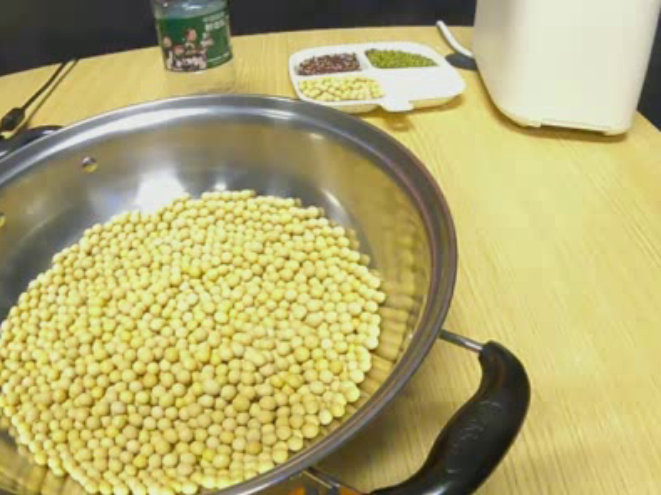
### distance from camera to the white appliance located at x=566, y=34? Measure in cm. A rough figure will do. Digits only.
34

### Distance of pixel x=184, y=168 from the lens? Measure in cm. A rough figure will do. Digits only.
31

### How far is pixel x=92, y=445 from me, looking through this camera? Measure in cm. A rough figure will do. Digits only.
19

